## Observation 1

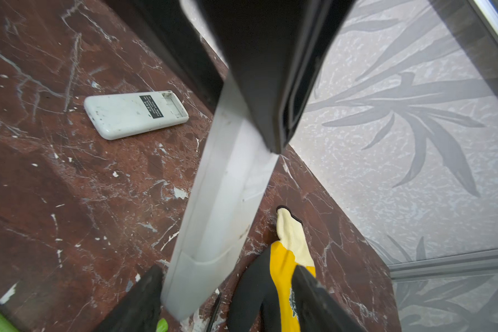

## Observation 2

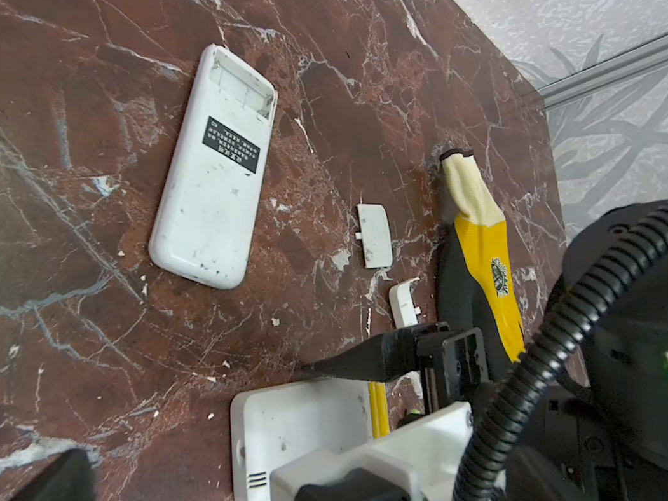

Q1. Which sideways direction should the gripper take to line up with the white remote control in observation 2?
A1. left

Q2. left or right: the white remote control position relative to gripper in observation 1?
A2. left

